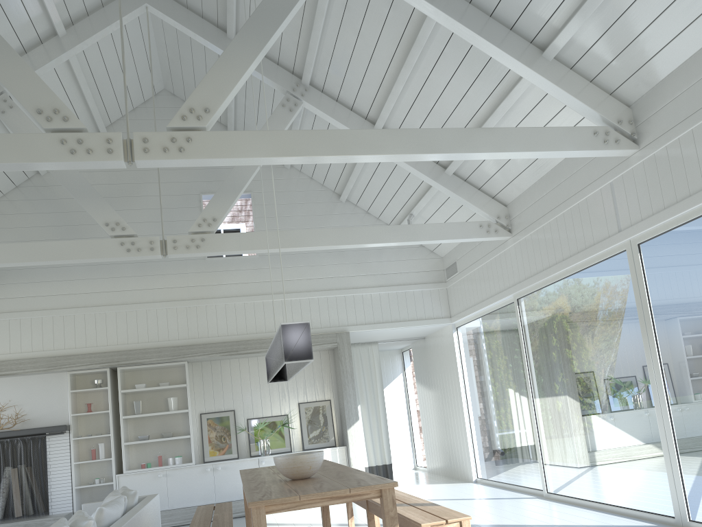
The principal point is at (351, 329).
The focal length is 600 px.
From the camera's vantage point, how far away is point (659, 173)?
189 inches

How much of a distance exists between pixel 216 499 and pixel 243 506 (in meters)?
0.40

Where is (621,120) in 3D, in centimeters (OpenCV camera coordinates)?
(222, -172, 496)

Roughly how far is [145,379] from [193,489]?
5.78 feet

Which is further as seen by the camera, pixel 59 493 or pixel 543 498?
pixel 59 493

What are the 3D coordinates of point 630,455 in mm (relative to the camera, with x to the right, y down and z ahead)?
(2531, 1135, 5475)

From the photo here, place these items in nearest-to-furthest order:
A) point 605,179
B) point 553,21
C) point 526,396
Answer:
point 553,21 < point 605,179 < point 526,396

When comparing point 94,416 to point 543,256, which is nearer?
point 543,256

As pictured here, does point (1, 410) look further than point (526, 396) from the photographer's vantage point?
Yes

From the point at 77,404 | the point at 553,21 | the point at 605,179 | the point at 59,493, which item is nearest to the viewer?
the point at 553,21

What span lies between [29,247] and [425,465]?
28.6 feet

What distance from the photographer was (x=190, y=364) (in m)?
8.84

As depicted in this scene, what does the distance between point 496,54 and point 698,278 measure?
2377 mm

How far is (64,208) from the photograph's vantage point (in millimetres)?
8503

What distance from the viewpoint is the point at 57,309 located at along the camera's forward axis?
826cm

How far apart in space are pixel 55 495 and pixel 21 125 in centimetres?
463

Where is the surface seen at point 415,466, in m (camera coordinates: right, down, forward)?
(1.28, 2.71, 12.04)

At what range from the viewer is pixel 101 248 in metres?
6.27

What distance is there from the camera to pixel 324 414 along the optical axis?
908 cm

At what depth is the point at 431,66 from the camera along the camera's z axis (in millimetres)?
5818

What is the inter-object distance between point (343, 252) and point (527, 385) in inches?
138

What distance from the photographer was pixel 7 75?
408 cm

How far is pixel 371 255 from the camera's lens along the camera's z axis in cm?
928
